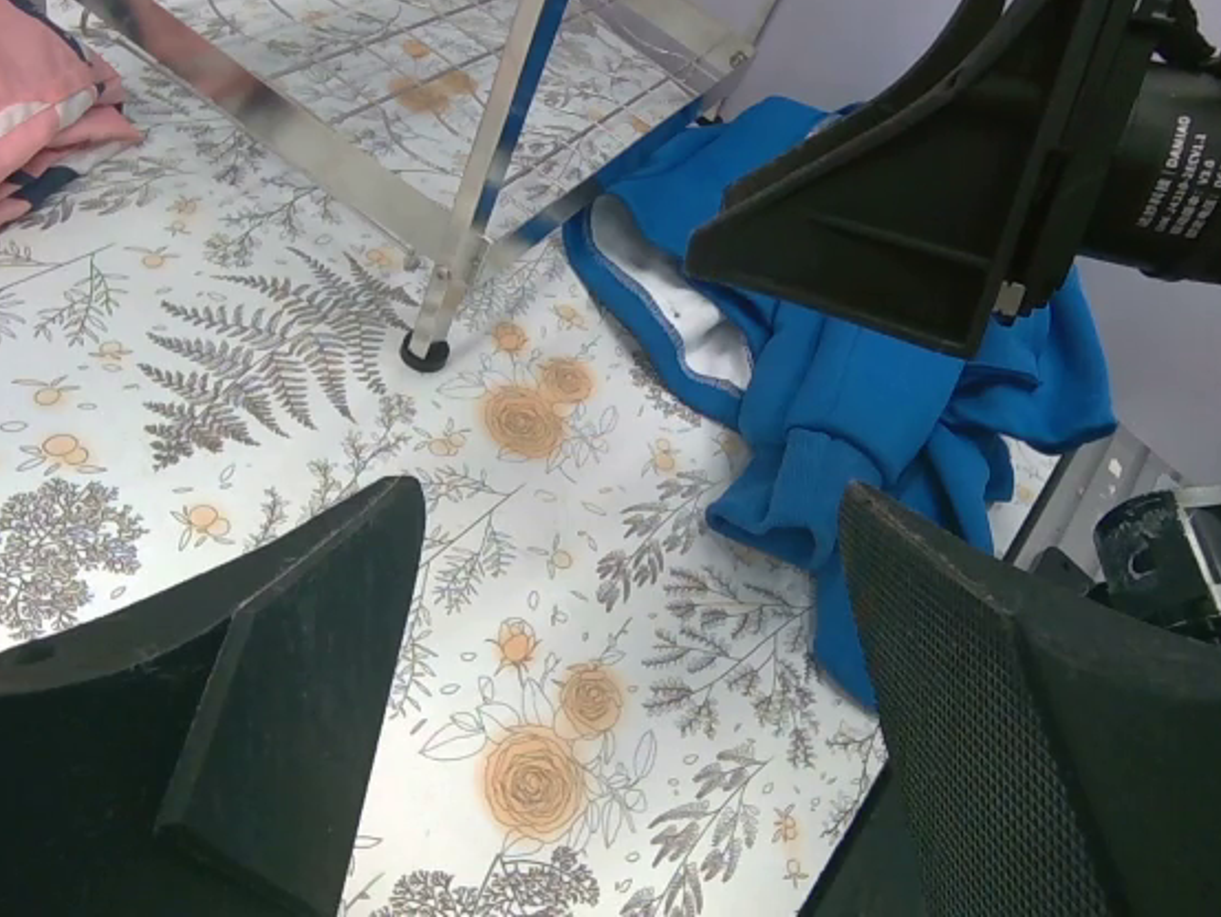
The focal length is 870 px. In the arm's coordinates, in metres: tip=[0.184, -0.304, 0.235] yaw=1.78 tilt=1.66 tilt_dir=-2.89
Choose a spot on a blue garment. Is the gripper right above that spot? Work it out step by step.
Blue garment: at (843, 404)
Spot straight below the gripper: (358, 858)
Gap right in the image ~ 0.175 m
Gap up in the image ~ 0.211 m
Image right, in the arm's axes = (cos(yaw), sin(yaw)) = (cos(1.78), sin(1.78)) = (-0.208, 0.978)
Image up, in the arm's axes = (-sin(yaw), cos(yaw)) = (-0.978, -0.208)
Move = gap right * image right + gap up * image up = 0.175 * (-0.208, 0.978) + 0.211 * (-0.978, -0.208) = (-0.243, 0.127) m
Target = tip + move = (0.184, -0.304) + (-0.243, 0.127) = (-0.059, -0.177) m
Distance to move = sqrt((-0.243)**2 + 0.127**2) = 0.274 m
Lined up (within 0.02 m)? 0.274 >= 0.02, so no
